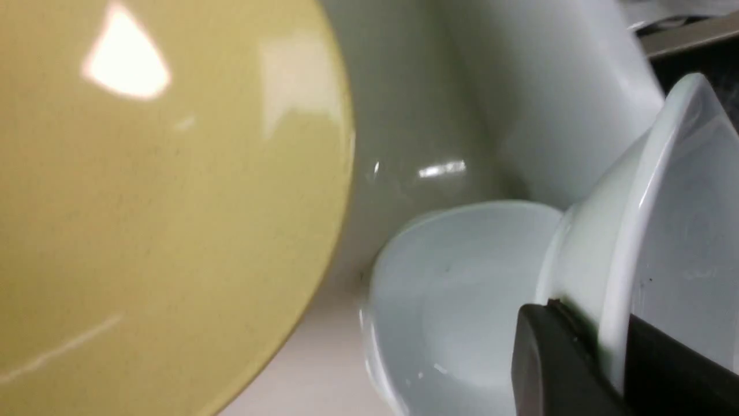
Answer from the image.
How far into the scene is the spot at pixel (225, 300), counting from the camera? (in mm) 191 mm
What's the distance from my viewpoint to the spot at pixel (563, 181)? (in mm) 291 mm
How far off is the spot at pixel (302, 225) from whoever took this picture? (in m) 0.183 m
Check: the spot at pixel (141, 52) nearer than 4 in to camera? no
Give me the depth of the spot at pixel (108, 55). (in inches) 8.6 in
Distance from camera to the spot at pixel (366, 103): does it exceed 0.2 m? yes
